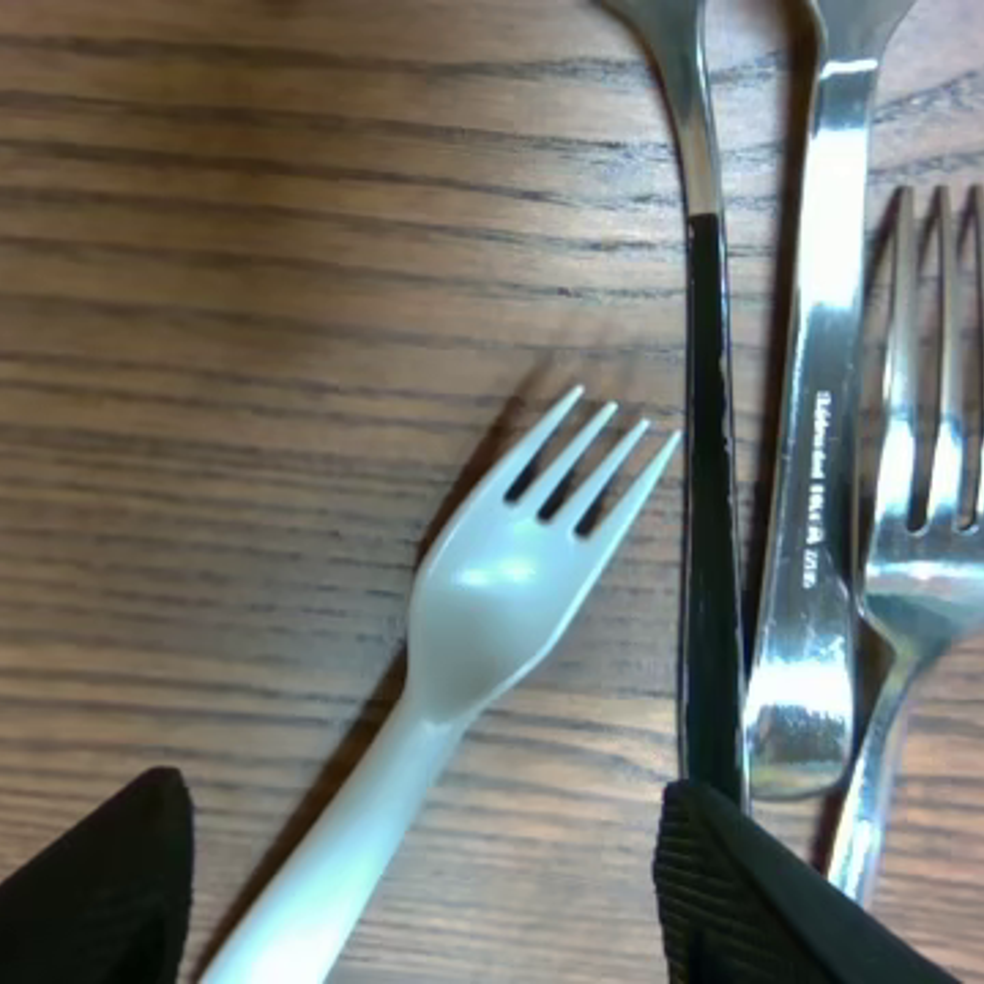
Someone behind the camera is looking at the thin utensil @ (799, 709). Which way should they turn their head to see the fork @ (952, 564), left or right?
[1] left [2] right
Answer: 2
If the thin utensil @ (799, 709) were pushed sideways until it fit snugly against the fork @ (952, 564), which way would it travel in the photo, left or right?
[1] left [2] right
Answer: 2
